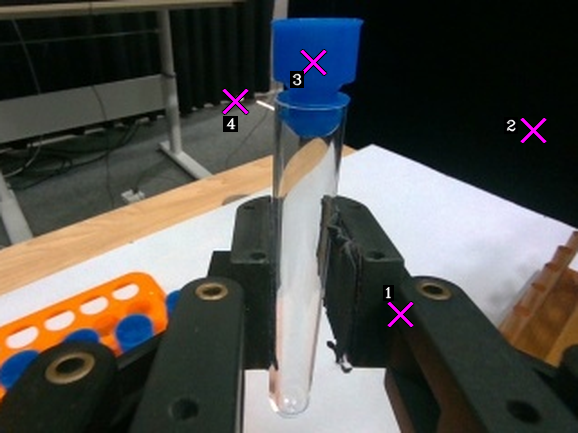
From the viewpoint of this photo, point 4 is 258.0 centimetres away.
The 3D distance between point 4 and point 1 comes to 265.3 centimetres.
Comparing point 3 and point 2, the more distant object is point 2.
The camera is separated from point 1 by 7.2 centimetres.
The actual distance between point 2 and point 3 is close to 100.2 centimetres.
